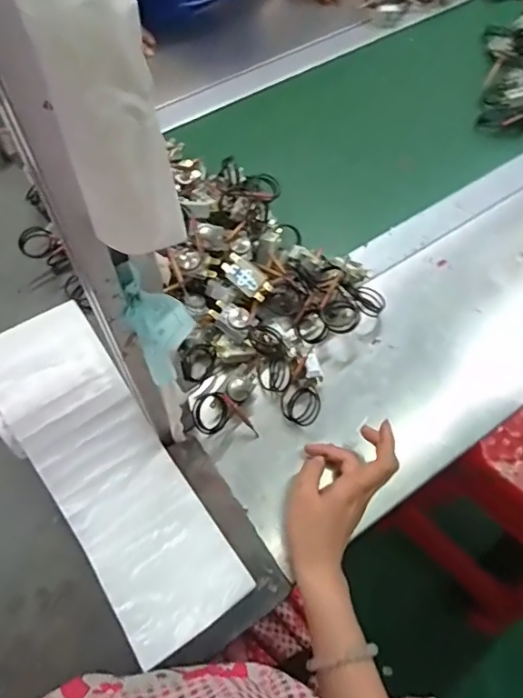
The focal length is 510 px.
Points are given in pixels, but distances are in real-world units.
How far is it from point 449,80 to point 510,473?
2.049 feet

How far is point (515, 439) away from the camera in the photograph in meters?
0.80

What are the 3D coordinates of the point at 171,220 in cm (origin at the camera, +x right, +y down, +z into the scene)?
(-4.0, -5.7, 22.1)

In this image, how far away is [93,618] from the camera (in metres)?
0.47

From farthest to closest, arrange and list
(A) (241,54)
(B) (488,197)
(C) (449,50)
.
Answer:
(A) (241,54), (C) (449,50), (B) (488,197)

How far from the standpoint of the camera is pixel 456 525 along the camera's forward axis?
1233mm

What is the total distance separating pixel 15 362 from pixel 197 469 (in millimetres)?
204

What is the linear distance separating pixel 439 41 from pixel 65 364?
2.678 feet

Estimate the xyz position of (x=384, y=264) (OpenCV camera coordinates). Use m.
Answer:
(0.155, -0.108, 0.643)

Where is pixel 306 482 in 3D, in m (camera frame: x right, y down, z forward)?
(0.040, 0.118, 0.460)

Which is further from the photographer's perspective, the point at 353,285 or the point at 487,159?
the point at 487,159

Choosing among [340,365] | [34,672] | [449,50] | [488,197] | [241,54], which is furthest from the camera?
[241,54]

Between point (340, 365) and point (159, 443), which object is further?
point (340, 365)

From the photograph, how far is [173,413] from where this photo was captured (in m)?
0.45

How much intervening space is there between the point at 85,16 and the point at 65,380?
38.7cm

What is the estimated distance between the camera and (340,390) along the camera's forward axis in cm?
57.0

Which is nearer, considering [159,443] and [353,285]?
[159,443]

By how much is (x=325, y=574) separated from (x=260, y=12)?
1001 mm

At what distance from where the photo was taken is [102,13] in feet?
0.46

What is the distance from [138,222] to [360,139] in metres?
0.69

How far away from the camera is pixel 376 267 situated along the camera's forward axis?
64.0cm

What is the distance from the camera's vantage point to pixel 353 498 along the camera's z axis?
451mm

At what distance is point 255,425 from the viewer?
543 millimetres
